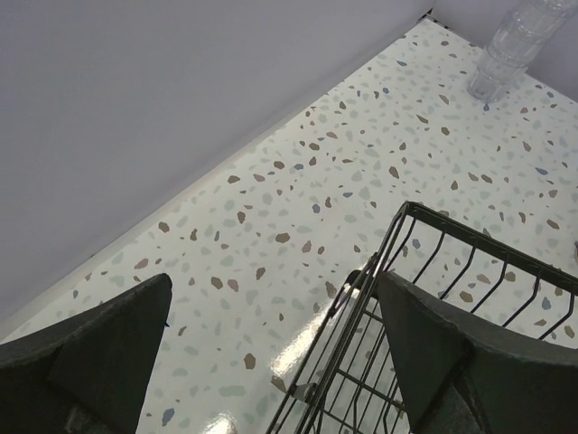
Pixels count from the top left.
(1) How far forward until the jaws are level with the dish rack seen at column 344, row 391 (inches)?
Solution: 1.9 in
(2) Which way, and how far, should the hand shift sideways to be centered on the dish rack (inches)?
Solution: Right 2.7 in
